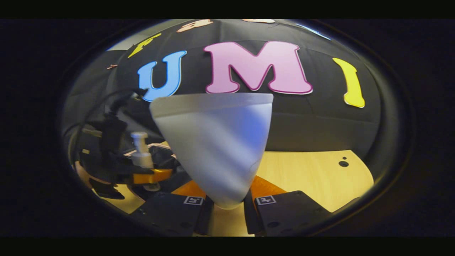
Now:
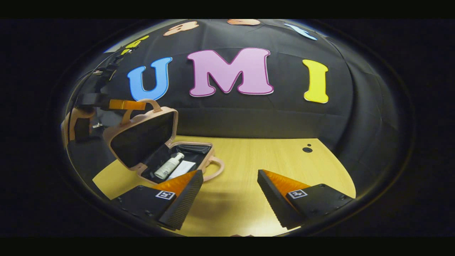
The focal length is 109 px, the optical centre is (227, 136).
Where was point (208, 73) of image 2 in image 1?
[230, 66]
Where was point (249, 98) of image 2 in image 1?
[283, 99]
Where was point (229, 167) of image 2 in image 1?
hidden
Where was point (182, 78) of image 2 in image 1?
[197, 73]
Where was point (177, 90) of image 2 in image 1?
[191, 87]
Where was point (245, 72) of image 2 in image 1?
[277, 66]
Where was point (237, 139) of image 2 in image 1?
[265, 154]
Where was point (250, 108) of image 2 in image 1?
[284, 112]
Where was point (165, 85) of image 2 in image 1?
[176, 81]
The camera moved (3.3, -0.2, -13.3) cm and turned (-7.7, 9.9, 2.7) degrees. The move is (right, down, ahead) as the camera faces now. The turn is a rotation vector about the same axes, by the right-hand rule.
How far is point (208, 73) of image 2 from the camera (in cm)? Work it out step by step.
Match in image 1: (230, 66)
Lens distortion: too large to triangulate
Estimated depth ≈ 37.8 cm
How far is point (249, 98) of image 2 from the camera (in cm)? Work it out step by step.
Match in image 1: (283, 99)
Lens distortion: too large to triangulate
Estimated depth ≈ 44.7 cm
